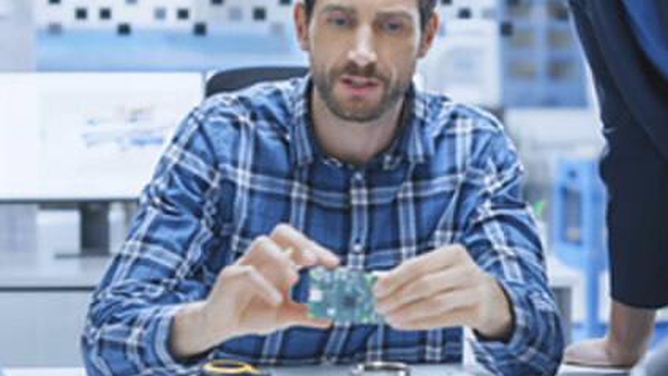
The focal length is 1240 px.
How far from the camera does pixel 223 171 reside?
193 centimetres

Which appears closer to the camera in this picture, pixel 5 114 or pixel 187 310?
pixel 187 310

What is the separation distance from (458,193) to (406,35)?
263 mm

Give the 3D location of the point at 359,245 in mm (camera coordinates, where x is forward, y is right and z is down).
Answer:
(1934, 40, 90)

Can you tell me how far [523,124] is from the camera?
599 cm

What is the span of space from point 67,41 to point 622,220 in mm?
2556

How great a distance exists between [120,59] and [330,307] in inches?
110

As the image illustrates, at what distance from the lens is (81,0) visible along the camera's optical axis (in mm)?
4024

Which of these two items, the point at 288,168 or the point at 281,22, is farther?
the point at 281,22

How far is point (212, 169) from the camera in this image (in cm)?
192

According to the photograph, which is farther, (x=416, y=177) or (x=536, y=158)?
(x=536, y=158)

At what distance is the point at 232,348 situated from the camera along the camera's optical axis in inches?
74.1

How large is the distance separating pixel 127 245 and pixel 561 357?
645 mm

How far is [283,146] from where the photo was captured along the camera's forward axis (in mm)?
1962

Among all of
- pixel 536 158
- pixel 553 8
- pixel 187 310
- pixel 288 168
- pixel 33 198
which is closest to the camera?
pixel 187 310

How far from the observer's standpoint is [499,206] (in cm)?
194

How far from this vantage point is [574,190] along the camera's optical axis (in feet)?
18.0

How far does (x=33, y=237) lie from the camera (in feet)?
12.7

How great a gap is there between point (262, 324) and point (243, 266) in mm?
87

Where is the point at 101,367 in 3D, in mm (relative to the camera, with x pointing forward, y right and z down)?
(1625, -302, 234)

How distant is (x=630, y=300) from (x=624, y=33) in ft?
1.31

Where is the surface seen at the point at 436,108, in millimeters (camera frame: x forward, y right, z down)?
(2082, 172, -134)

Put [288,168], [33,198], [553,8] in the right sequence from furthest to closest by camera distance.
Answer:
[553,8] > [33,198] > [288,168]
